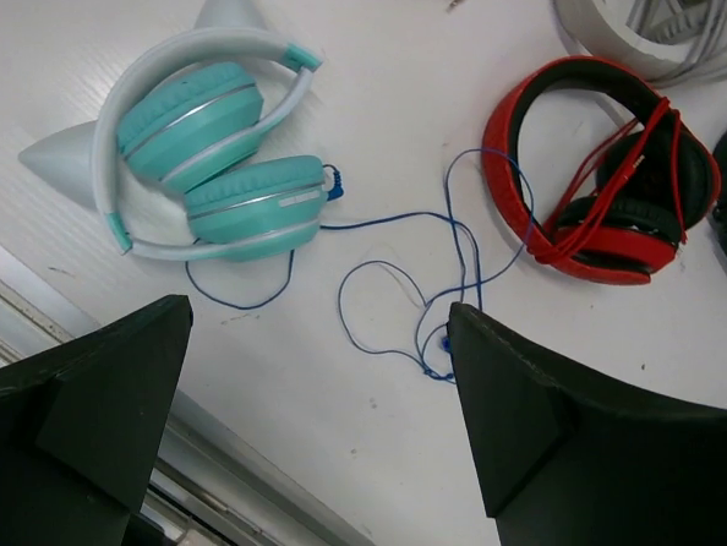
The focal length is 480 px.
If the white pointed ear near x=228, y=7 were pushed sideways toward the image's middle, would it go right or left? right
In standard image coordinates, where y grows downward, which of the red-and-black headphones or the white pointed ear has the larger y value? the red-and-black headphones
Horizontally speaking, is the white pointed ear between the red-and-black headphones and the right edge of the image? no
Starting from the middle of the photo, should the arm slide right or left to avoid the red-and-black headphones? left
